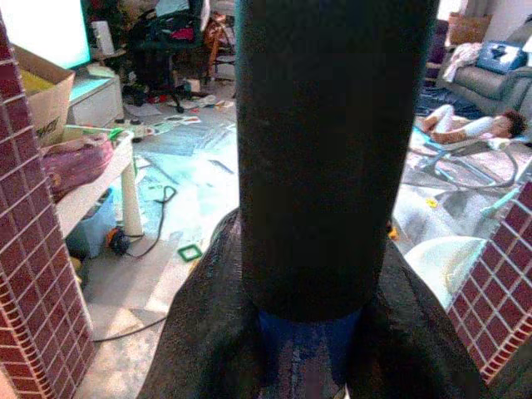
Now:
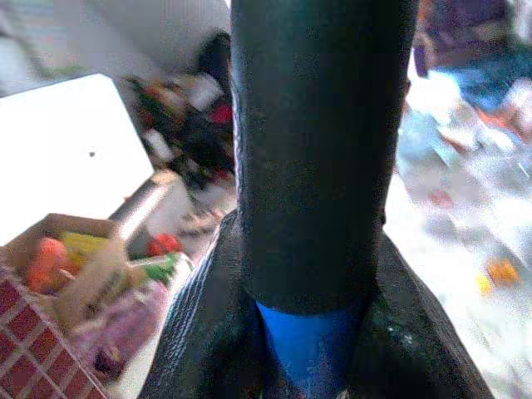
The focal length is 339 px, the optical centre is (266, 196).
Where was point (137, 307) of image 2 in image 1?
[87, 149]
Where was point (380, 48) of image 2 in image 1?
on the gripper
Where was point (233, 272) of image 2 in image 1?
on the gripper
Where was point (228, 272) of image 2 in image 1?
on the gripper
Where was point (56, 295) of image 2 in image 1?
out of view
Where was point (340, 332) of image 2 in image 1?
on the gripper
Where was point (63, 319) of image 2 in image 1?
out of view
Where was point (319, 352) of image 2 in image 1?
on the gripper
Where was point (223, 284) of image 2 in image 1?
on the gripper
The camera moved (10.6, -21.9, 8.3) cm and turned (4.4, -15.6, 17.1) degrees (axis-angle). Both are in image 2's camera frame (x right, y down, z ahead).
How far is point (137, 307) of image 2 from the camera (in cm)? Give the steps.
Same point in image 1: (87, 149)
Lens distortion: small
With the camera's turn undone = (87, 149) rotated by (-4.4, 15.6, -17.1) degrees = (190, 215)
Disparity in y = 215 - 307 = -92 px
Pixels from centre = 215 - 196 = 19 px
Depth = (focal length * move down - pixels from centre * move ahead) / disparity = (339 * (-21.9) - 19 * 8.3) / (-92) = (-7424.1 - 157.7) / (-92) = -7581.8 / (-92) = 82.4 cm
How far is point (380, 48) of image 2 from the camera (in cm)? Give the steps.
Same point in image 1: it moves with the camera, so can't triangulate
Estimated depth ~ 6.6 cm
